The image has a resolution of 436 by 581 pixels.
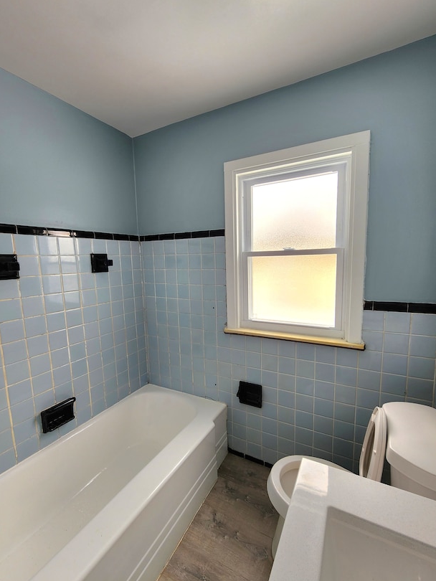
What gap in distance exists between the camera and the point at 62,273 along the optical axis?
1530 millimetres

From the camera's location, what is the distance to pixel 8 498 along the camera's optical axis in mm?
1233

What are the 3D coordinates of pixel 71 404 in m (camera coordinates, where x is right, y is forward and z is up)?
(-0.92, 1.58, -0.71)

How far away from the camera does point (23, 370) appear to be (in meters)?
1.35

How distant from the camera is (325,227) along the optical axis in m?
1.51

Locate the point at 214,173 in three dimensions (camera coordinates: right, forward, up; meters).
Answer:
(-0.03, 1.73, 0.79)

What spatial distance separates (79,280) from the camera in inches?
64.5

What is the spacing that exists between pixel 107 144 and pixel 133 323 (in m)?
1.34

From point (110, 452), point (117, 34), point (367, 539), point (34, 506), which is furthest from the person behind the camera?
point (110, 452)

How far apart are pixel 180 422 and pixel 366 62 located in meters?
2.43

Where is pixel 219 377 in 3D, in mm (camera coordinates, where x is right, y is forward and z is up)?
(7, 1870, -645)

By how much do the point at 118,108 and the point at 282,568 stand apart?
7.19ft

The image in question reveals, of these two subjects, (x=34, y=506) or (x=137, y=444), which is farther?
(x=137, y=444)

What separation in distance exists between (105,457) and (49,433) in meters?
0.45

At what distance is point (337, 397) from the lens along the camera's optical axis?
4.92ft

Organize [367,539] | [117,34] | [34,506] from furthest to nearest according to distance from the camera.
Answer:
[34,506]
[117,34]
[367,539]

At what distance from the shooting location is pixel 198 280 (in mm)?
1867

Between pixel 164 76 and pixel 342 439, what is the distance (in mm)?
2279

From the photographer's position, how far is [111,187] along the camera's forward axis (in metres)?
1.85

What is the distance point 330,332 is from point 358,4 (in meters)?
1.47

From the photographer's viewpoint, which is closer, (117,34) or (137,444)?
(117,34)

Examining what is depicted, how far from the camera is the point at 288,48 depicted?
1.20m

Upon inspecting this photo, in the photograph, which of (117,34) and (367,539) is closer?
(367,539)
